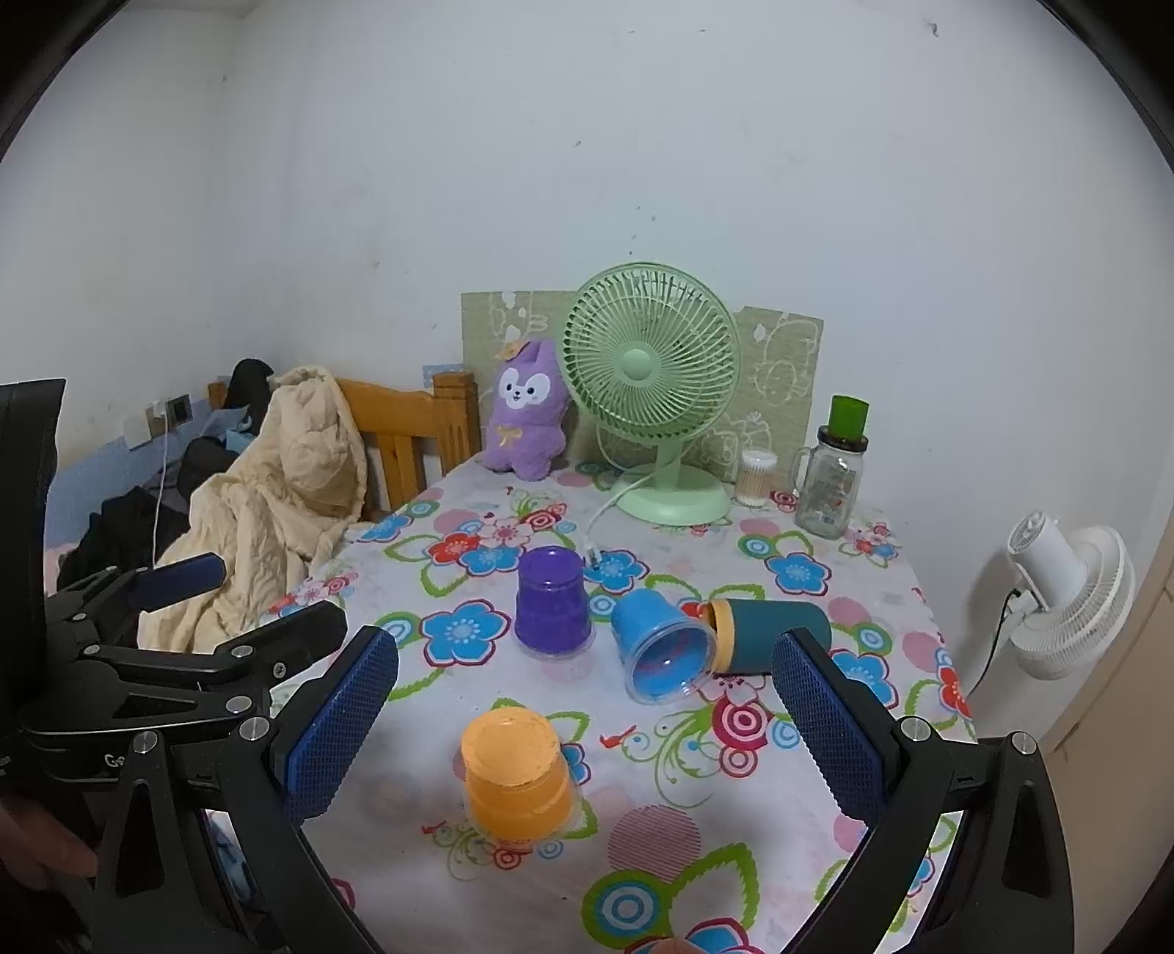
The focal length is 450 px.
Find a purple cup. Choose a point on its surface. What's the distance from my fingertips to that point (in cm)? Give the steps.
Where the fingertips would meet: at (587, 626), depth ~ 12.9 cm
Purple cup: at (552, 599), depth ~ 35.3 cm
Ahead = object depth - fingertip depth = 35.3 - 12.9 = 22.4 cm
Right of the fingertips ~ -2.6 cm
Down from the fingertips ~ 4.0 cm
Total distance = sqrt(ahead**2 + right**2 + down**2) = sqrt(22.4**2 + (-2.6)**2 + 4.0**2) = 22.9 cm
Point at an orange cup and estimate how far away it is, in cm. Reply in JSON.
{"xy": [518, 775], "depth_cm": 19.8}
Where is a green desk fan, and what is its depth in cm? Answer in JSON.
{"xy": [650, 382], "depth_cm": 47.7}
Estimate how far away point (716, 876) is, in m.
0.197
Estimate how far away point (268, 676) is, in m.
0.101
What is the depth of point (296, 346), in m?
0.873
